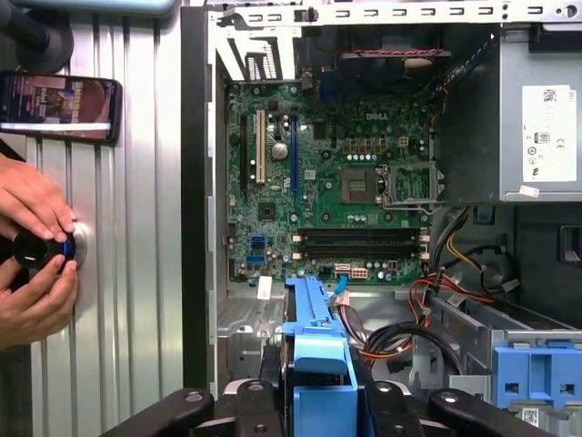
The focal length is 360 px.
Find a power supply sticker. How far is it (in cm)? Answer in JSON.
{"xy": [547, 132], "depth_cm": 29.0}
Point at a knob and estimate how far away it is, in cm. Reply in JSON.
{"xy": [39, 250], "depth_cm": 42.3}
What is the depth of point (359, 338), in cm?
42.1
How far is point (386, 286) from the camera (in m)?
0.45
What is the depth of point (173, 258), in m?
0.47
